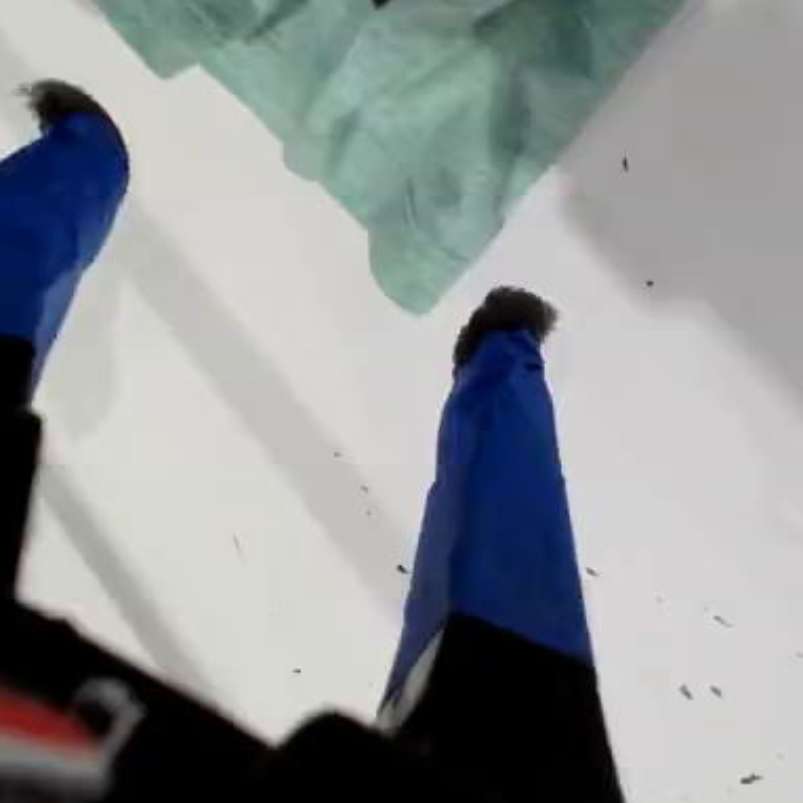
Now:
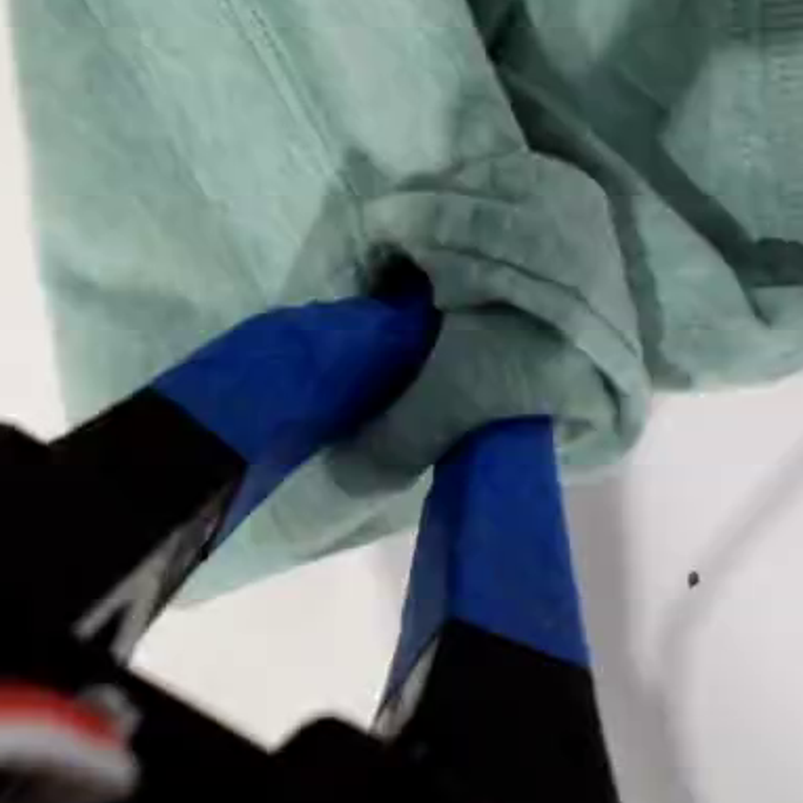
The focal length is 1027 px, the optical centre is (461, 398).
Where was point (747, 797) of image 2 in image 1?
out of view
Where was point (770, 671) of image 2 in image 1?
out of view
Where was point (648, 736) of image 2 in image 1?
out of view
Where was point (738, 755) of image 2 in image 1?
out of view
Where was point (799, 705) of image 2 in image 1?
out of view
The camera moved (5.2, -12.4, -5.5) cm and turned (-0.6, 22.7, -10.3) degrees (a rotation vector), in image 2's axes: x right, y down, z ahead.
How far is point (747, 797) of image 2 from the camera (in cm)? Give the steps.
In image 1: out of view, so can't triangulate
Depth by eye ≈ 21.0 cm
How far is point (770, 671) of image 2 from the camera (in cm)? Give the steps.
In image 1: out of view, so can't triangulate
Depth by eye ≈ 20.2 cm
